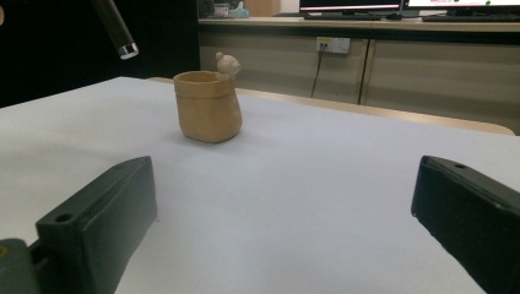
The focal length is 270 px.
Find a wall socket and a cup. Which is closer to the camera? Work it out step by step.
Wall socket: at (339, 44), depth ≈ 136.7 cm
Cup: at (209, 107), depth ≈ 31.9 cm
Compare the depths: 31.9 < 136.7
Answer: cup
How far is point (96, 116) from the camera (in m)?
0.435
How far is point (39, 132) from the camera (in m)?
0.382
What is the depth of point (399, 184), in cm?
25.8
